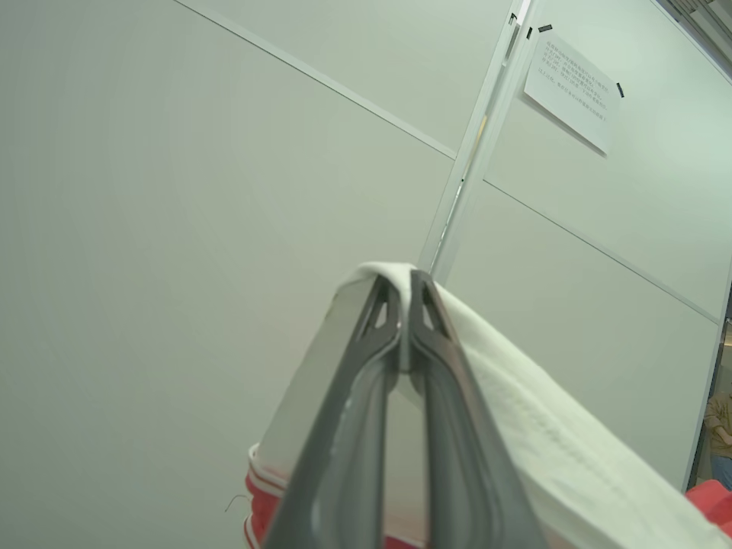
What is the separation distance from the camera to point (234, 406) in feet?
1.97

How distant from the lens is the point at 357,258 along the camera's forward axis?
2.191 feet

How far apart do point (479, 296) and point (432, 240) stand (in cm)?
14.3

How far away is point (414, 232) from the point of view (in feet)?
2.34

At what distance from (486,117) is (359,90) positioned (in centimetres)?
26.2

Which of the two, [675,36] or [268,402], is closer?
[268,402]

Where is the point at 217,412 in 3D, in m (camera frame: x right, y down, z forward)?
(-0.229, 0.214, 0.591)

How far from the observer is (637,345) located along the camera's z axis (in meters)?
0.81

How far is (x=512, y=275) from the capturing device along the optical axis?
0.71 meters

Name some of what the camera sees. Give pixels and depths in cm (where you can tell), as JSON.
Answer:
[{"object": "garment", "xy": [547, 451]}, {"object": "paper notice", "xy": [573, 92], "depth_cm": 73.9}, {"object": "pale wall panel", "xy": [127, 228], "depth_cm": 55.2}]

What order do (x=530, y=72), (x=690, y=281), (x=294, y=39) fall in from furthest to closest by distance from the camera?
(x=690, y=281)
(x=530, y=72)
(x=294, y=39)

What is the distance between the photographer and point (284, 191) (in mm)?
632

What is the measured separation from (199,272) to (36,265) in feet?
0.67

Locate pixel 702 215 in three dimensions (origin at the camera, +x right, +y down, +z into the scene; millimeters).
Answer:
(849, -148, 862)

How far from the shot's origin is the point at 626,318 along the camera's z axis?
80.8 centimetres

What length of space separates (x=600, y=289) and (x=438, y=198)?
1.376 feet

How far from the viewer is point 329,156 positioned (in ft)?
2.17
